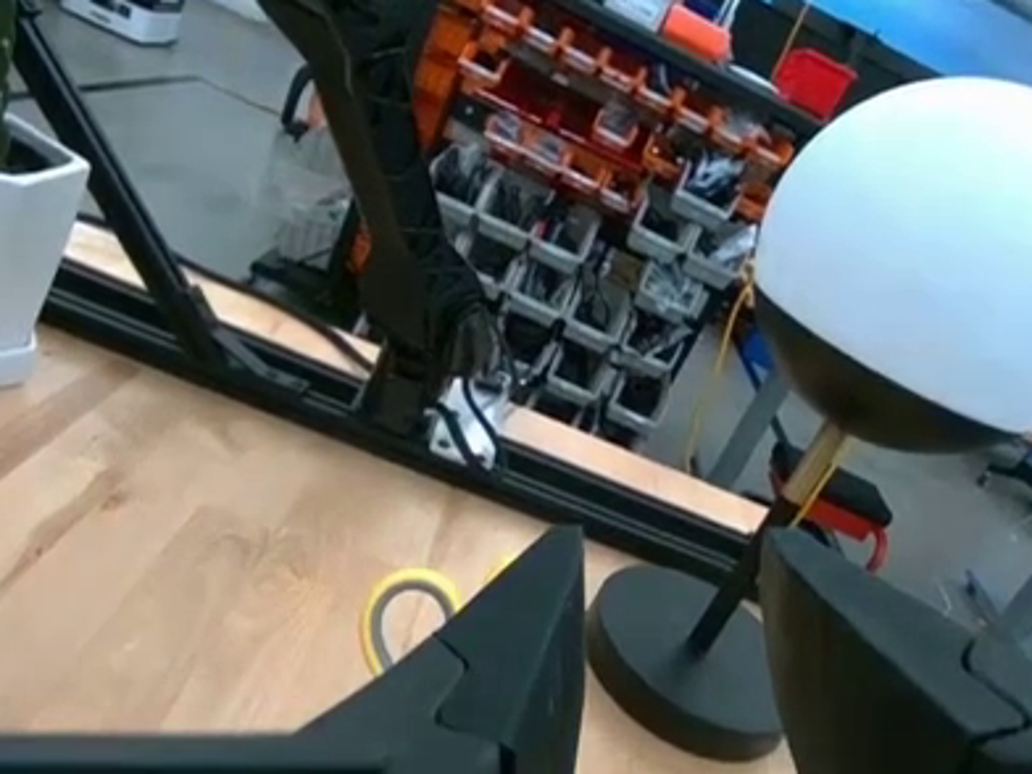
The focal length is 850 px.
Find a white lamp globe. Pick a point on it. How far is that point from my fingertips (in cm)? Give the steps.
Where the fingertips would meet: at (667, 560), depth ≈ 10.9 cm
White lamp globe: at (954, 243), depth ≈ 39.7 cm
Forward = object depth - fingertip depth = 39.7 - 10.9 = 28.8 cm
Right of the fingertips ≈ 16.3 cm
Down from the fingertips ≈ -10.0 cm
Total distance = sqrt(forward^2 + right^2 + down^2) = sqrt(28.8^2 + 16.3^2 + (-10.0)^2) = 34.6 cm
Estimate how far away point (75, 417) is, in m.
0.53
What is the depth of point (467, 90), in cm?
215.0
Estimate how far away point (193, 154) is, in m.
3.56
